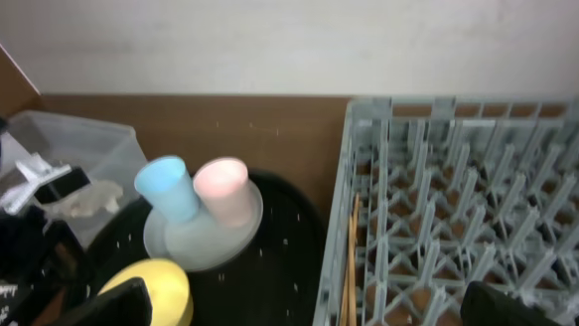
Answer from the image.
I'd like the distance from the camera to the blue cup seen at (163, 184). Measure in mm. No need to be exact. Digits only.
491
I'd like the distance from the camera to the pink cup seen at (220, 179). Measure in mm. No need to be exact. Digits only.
467
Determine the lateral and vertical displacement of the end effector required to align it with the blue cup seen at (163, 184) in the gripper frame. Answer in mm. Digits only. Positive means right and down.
[-213, 142]
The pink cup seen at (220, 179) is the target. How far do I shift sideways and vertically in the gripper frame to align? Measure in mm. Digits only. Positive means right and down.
[-118, 125]
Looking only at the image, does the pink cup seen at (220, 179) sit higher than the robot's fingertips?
yes
